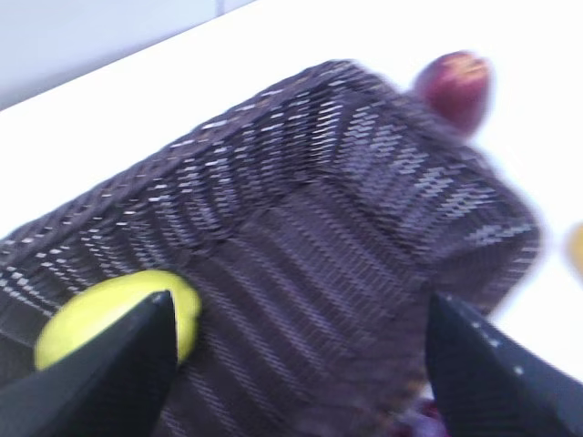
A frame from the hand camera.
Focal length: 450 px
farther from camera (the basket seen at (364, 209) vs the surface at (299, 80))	The basket seen at (364, 209)
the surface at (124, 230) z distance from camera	28.9 centimeters
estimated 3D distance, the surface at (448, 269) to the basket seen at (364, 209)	8.5 centimeters
